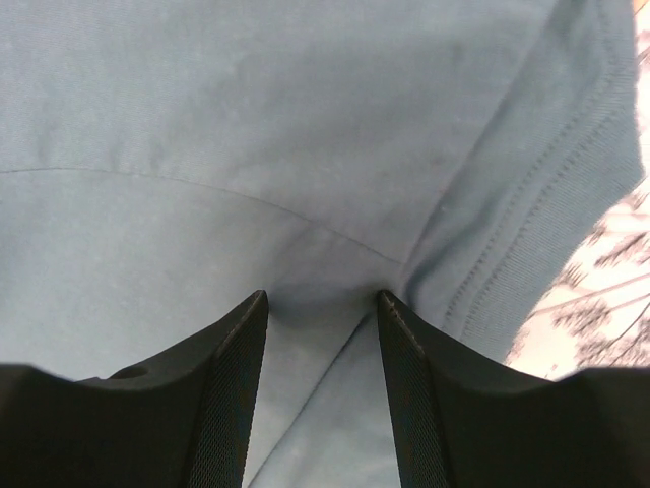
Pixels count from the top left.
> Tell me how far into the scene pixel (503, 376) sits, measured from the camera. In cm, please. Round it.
7 cm.
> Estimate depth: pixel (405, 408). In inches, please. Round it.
Roughly 4 in from the viewpoint.
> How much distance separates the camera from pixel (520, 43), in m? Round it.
Its depth is about 0.12 m.
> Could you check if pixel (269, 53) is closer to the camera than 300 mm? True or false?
True
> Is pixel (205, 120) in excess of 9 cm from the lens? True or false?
True
